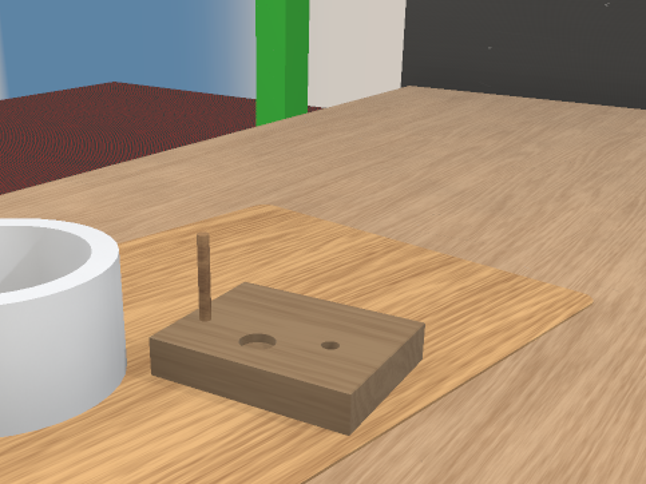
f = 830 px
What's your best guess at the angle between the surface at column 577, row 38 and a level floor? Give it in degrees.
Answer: 90
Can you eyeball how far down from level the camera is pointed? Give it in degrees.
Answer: 19
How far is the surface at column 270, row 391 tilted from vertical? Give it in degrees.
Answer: 0
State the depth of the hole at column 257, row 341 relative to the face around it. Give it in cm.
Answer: 0.4
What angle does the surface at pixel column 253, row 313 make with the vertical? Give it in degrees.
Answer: 90
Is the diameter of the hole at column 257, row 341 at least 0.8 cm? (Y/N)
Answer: Y
